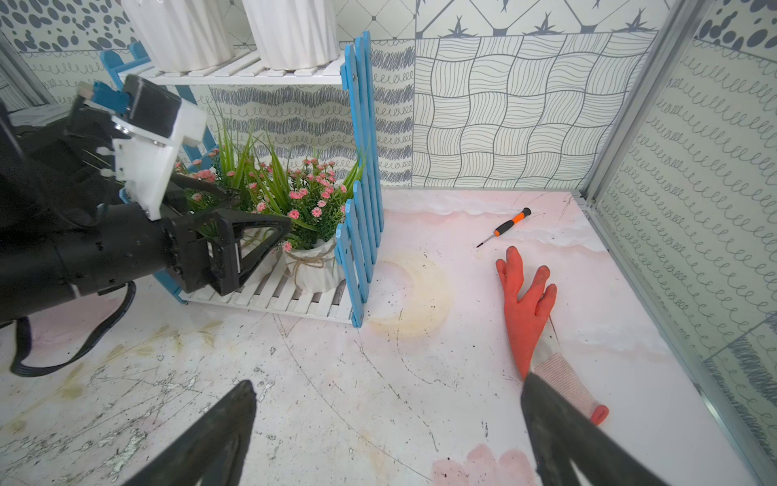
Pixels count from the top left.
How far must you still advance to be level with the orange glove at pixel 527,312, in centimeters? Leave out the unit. 22.2
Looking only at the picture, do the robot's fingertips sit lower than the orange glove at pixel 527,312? yes
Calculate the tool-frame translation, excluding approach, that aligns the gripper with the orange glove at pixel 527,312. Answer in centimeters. right: 18.7; down: 15.6
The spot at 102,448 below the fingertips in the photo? yes
